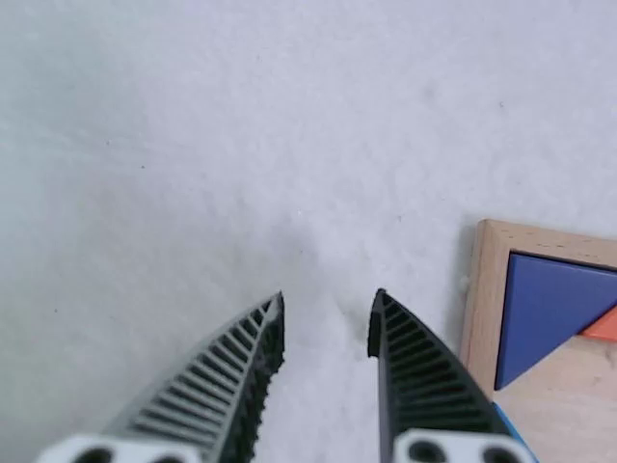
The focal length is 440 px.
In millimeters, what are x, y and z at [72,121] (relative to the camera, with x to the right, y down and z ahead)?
(-82, -38, 160)

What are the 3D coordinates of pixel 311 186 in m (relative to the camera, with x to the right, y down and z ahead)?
(0.005, -0.014, 0.156)

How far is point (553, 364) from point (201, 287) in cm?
12.3

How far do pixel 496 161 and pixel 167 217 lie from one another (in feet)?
0.390

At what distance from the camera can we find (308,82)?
0.160 m

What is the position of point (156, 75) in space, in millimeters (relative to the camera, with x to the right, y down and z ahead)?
(-52, -55, 161)

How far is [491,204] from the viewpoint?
155 millimetres

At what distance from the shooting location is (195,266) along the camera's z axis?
15.4 centimetres

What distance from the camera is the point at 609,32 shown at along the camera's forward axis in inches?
6.37

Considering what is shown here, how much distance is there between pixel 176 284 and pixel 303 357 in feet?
0.166

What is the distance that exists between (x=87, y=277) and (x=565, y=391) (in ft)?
0.551

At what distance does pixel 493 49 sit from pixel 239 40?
9.3 cm

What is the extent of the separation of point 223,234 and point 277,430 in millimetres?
69

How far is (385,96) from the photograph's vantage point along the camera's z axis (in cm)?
16.0

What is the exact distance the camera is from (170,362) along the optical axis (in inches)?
5.90

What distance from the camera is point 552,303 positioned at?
14.6cm

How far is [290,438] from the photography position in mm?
147

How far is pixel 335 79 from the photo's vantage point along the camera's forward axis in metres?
0.160
